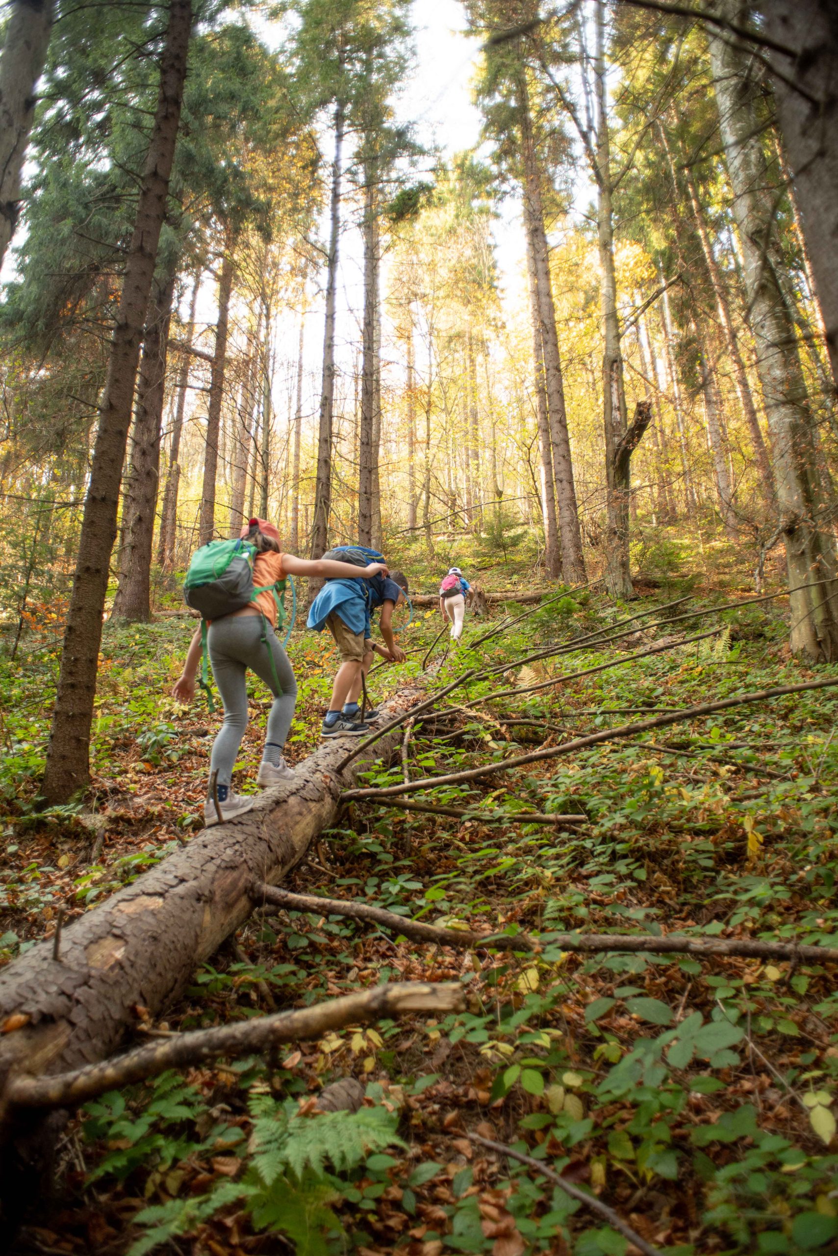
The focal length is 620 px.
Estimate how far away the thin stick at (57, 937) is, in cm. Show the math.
Edges: (61, 906), (55, 961)
True size ≈ 19.0 cm
Size in pixels = √((61 − 55)² + (961 − 906)²) = 55 px
Distance = focal length × true size / size in pixels = 620 × 19.0 / 55 = 214.2 cm
